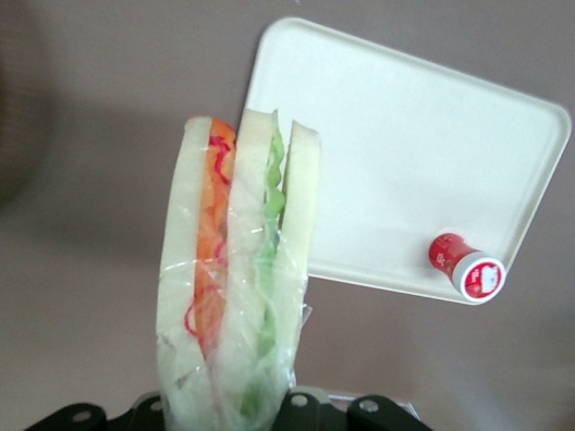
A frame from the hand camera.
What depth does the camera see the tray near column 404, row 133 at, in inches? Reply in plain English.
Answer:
The camera is 18.5 inches from the tray near column 404, row 133.
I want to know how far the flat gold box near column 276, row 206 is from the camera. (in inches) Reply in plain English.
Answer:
This photo doesn't show any flat gold box.
